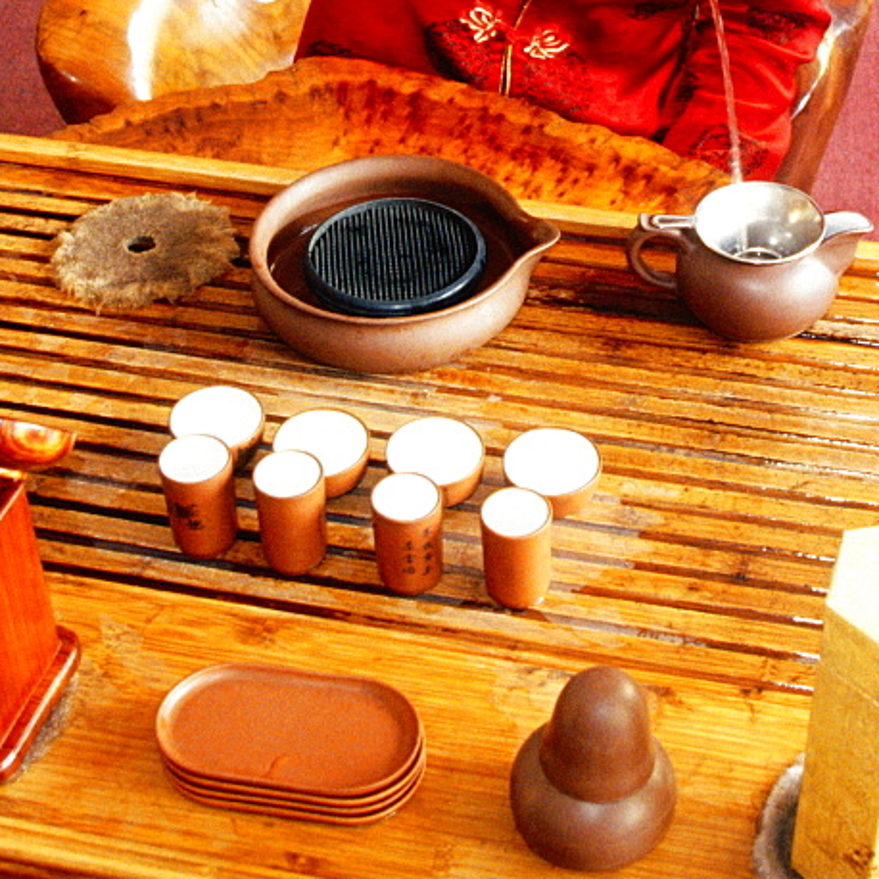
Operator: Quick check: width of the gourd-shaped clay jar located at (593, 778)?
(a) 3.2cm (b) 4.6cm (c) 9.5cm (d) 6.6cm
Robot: (d) 6.6cm
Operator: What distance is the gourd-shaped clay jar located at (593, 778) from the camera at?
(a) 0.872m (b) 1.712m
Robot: (a) 0.872m
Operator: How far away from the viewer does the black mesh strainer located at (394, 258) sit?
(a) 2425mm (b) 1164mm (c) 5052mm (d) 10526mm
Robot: (b) 1164mm
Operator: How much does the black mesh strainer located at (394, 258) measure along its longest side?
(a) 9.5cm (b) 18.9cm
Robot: (a) 9.5cm
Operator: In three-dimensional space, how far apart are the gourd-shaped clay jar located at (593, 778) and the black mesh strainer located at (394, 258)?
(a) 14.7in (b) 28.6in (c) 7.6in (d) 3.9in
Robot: (a) 14.7in
